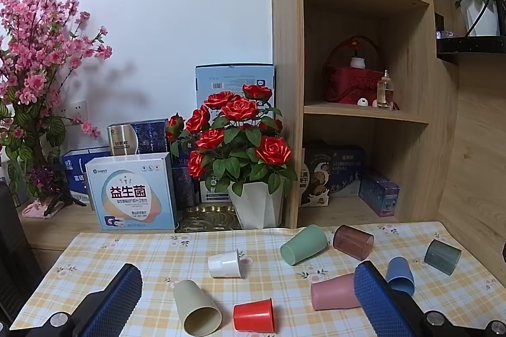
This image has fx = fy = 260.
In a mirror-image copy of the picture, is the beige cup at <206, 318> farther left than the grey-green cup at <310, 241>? no
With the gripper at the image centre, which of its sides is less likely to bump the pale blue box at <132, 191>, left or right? right
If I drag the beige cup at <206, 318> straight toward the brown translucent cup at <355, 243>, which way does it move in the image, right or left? right
